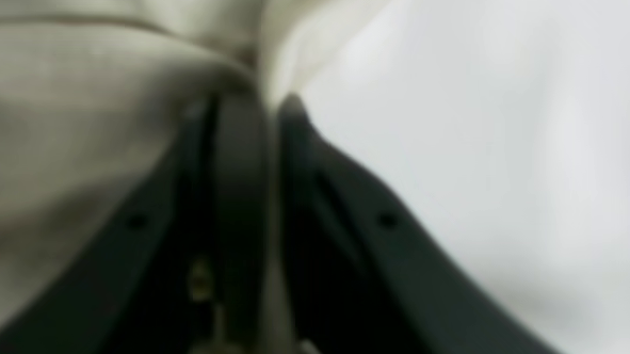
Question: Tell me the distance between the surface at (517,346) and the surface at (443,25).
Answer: 0.093 meters

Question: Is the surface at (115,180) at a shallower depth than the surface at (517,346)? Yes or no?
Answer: no

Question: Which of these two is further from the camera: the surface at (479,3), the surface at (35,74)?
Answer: the surface at (479,3)

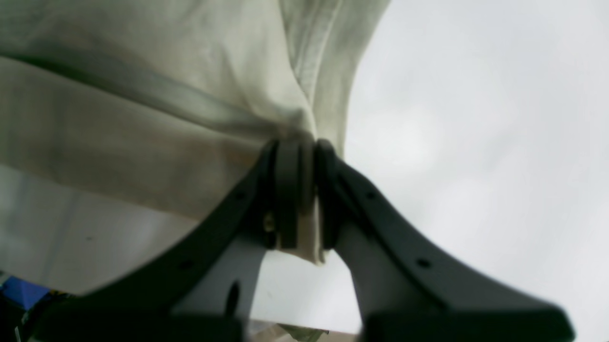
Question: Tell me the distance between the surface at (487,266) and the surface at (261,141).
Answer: 0.190 meters

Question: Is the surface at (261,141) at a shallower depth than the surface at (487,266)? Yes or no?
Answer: yes

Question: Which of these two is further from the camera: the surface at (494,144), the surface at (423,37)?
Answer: the surface at (494,144)

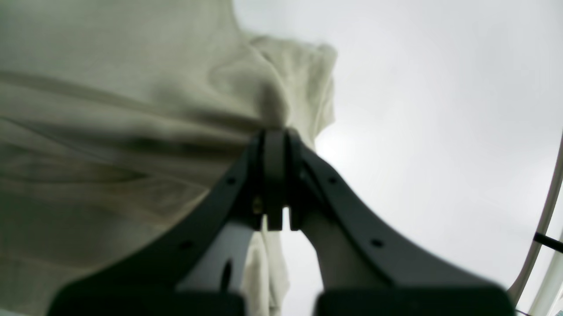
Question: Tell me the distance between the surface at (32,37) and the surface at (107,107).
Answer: 0.049 meters

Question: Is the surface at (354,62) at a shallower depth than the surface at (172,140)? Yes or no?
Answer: no

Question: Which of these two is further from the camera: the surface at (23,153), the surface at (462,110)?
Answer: the surface at (462,110)

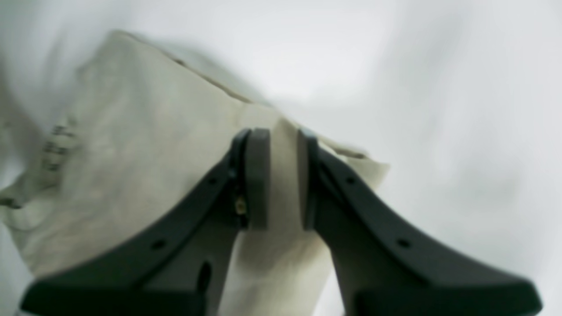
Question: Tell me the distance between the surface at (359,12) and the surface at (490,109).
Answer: 0.107 meters

